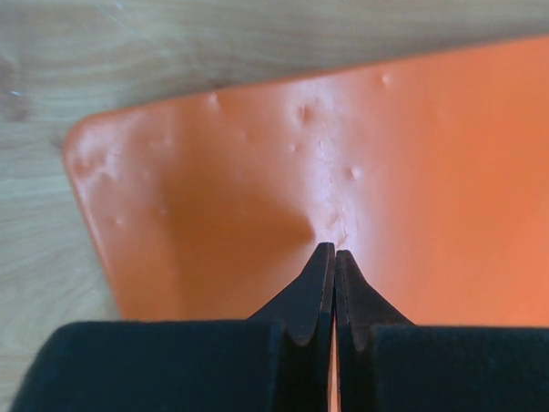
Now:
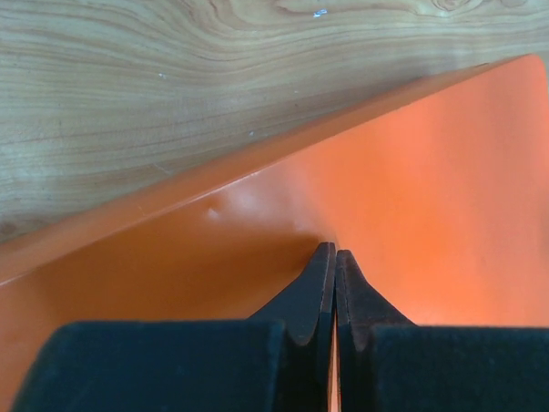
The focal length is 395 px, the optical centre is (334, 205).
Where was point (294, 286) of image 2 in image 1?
on the gripper
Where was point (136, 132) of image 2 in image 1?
[315, 38]
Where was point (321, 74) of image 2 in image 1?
[468, 19]
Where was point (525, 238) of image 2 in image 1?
out of view
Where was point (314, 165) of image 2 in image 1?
[463, 67]
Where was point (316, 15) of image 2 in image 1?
out of view
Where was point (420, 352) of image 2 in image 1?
on the gripper
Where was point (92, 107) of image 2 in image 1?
[290, 11]
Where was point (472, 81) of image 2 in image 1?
out of view
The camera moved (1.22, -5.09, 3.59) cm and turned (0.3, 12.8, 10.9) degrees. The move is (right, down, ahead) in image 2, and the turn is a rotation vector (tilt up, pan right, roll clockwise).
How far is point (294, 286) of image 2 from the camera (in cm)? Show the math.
In image 1: it moves with the camera, so can't triangulate
Depth by eye ~ 9.9 cm
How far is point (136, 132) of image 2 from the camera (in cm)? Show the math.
In image 1: (315, 38)
Lens distortion: small
Without the rotation = (315, 38) rotated by (-0.3, -12.8, -10.9) degrees = (192, 48)
Disparity in y = 48 - 132 = -84 px
Pixels from centre = 48 - 205 = -157 px
Depth = (focal length * move down - pixels from centre * move ahead) / disparity = (395 * (-5.09) - (-157) * 3.59) / (-84) = (-2010.55 - (-563.63)) / (-84) = -1446.92 / (-84) = 17.2 cm
